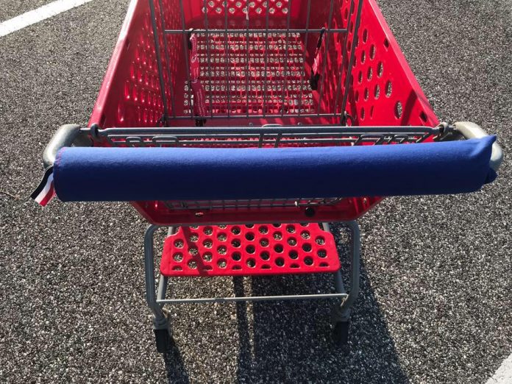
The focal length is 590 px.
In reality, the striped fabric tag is 0.020 metres wide.
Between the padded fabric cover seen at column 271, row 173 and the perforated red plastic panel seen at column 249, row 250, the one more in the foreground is the padded fabric cover.
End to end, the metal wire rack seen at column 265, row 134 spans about 0.455 metres.
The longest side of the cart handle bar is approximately 0.536 metres.
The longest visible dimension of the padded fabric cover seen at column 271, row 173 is 0.486 metres.
